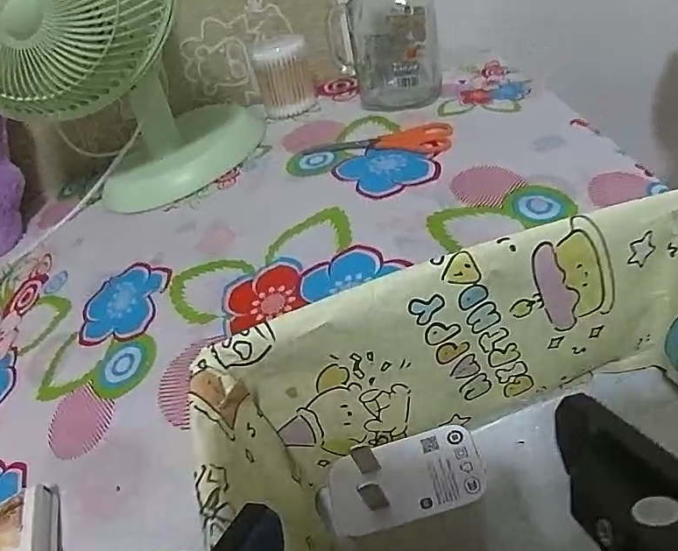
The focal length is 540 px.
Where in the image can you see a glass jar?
(395, 35)

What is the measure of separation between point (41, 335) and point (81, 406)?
0.346ft

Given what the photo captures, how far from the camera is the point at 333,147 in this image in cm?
45.8

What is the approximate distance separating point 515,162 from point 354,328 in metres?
0.271

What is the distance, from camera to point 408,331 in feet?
0.554

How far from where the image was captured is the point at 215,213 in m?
0.423

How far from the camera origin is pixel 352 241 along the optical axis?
34.9 centimetres

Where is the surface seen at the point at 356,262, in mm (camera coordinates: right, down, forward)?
(10, -8, 332)

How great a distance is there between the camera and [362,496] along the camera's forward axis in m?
0.149

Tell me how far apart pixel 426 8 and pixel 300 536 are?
0.435m

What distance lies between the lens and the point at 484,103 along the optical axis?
47.2 cm

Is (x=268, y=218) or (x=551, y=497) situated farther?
(x=268, y=218)

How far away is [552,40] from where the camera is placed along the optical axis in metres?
0.606

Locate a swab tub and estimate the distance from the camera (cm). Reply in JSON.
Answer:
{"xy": [286, 79], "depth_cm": 51.6}

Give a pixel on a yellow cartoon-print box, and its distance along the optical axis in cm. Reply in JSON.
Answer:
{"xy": [504, 245], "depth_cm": 16.6}

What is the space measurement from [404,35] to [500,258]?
34.9 cm

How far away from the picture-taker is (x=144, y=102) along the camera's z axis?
1.517 feet

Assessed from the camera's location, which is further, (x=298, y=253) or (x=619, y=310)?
(x=298, y=253)

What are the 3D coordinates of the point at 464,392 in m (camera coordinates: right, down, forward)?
(0.046, 0.043, 0.189)

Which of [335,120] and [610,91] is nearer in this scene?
[335,120]
